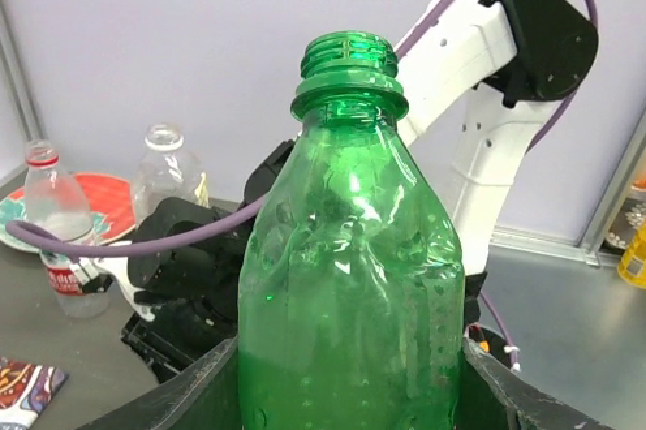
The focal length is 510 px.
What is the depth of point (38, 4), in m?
0.79
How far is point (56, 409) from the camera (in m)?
0.55
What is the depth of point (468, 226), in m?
0.52
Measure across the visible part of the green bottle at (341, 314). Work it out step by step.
Real size ≈ 5.4 cm
Edge pixels: (240, 314), (461, 315)
Apparent size = √((461 - 240)² + (315 - 314)²) = 221 px
